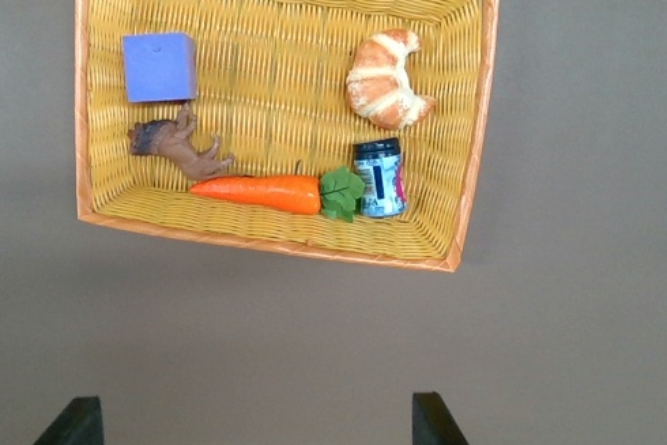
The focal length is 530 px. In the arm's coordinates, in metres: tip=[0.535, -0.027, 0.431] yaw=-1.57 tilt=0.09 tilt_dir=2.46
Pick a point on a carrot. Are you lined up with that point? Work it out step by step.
Carrot: pixel (293, 193)
Going straight down, the gripper lands at: (302, 198)
Gap right in the picture ≈ -0.009 m
Gap up in the picture ≈ 0.004 m
Picture right, in the arm's axes = (cos(yaw), sin(yaw)) = (cos(-1.57), sin(-1.57)) = (0.001, -1.000)
Picture up, in the arm's axes = (-sin(yaw), cos(yaw)) = (1.000, 0.001)
Move = gap right × picture right + gap up × picture up = -0.009 × (0.001, -1.000) + 0.004 × (1.000, 0.001) = (0.004, 0.009) m
Target = tip + move = (0.535, -0.027) + (0.004, 0.009) = (0.539, -0.018) m
Distance to move = √(0.004² + 0.009²) = 0.010 m
Lined up (within 0.02 m)? 0.010 < 0.02, so yes
